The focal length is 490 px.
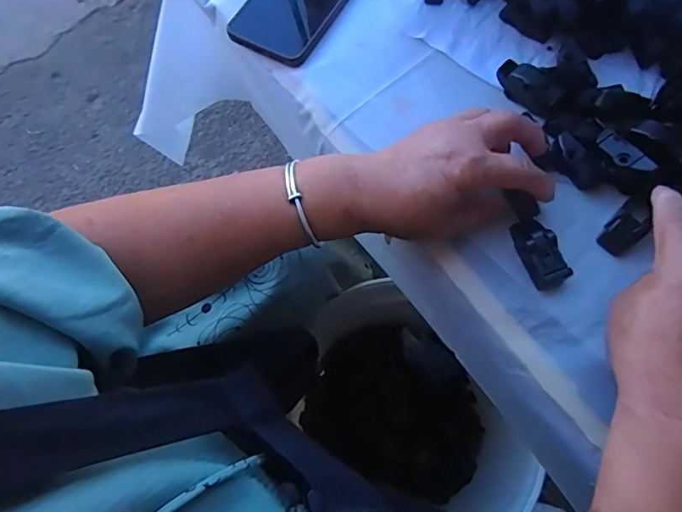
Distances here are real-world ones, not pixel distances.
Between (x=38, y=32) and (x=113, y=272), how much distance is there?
1.175 meters

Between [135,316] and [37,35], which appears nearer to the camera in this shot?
[135,316]

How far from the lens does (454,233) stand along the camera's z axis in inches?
13.48

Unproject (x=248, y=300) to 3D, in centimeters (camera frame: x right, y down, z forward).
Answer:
(-8.2, 3.9, 44.7)

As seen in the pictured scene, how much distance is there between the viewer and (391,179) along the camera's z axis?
0.311 metres

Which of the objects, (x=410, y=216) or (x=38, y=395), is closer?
(x=38, y=395)

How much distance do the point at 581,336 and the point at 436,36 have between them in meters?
0.269

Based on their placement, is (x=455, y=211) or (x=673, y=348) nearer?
(x=673, y=348)

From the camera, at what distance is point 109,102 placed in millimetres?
1076

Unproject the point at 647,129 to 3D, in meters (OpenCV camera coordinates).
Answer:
(0.219, -0.091, 0.344)

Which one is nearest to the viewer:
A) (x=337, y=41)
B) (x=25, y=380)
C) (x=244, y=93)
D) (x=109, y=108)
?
(x=25, y=380)

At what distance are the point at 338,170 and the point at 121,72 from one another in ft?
3.272

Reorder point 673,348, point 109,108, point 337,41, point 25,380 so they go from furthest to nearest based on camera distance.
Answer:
1. point 109,108
2. point 337,41
3. point 673,348
4. point 25,380

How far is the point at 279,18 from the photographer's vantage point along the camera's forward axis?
1.381ft

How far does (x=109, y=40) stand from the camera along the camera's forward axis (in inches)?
44.92

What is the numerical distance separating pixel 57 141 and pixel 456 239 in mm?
1031

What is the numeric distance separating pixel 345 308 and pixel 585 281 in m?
0.311

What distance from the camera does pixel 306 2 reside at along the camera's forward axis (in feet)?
1.395

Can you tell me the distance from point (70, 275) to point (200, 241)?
0.073 m

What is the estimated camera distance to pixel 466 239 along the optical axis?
352mm

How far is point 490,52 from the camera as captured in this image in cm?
40.5

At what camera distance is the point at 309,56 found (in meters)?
0.412

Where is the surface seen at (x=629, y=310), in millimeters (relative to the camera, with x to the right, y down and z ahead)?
(170, 31, 291)
